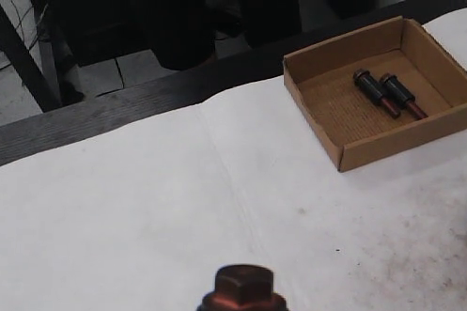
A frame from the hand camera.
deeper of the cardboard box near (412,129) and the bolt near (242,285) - The cardboard box.
